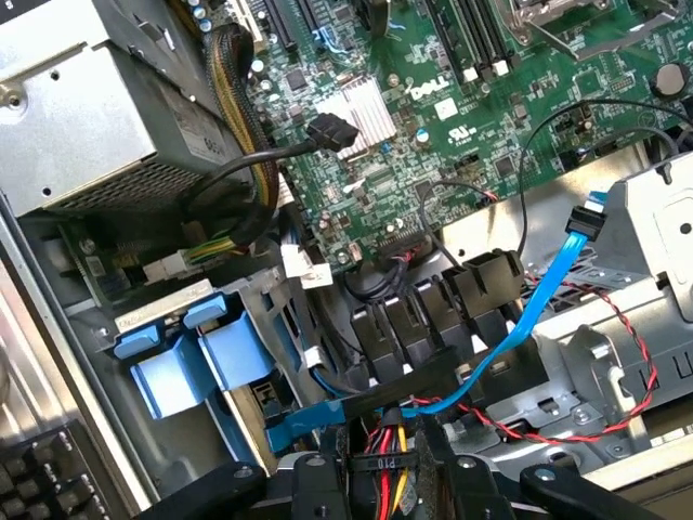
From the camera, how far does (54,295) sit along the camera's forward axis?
0.17m

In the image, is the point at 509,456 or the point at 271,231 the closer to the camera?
the point at 509,456

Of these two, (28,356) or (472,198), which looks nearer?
(472,198)

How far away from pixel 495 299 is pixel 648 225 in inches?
3.45

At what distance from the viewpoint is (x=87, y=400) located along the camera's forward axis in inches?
6.59

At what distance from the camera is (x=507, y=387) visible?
0.23 meters

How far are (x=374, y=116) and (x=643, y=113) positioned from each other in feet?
0.62

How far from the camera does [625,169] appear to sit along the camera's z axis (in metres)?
0.31

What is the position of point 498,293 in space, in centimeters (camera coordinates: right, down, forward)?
(8.5, 1.6, 23.6)

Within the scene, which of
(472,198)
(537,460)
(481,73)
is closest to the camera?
(537,460)

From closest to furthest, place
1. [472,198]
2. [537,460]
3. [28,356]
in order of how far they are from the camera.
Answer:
[537,460]
[472,198]
[28,356]

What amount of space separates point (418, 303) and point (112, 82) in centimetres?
17.9

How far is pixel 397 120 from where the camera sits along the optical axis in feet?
0.99

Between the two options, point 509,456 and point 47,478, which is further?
point 47,478

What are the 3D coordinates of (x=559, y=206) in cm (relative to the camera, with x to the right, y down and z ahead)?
(15.8, -4.3, 31.4)

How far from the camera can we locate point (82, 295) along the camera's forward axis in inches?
7.31

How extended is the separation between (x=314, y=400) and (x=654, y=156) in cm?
30.2

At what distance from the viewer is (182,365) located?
0.591ft

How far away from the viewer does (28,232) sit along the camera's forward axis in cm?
17.1

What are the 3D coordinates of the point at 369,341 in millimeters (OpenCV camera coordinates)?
(14, 43, 241)

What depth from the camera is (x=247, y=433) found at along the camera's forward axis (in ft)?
0.62

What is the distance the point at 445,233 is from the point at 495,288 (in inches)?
3.64

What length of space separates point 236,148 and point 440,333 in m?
0.19
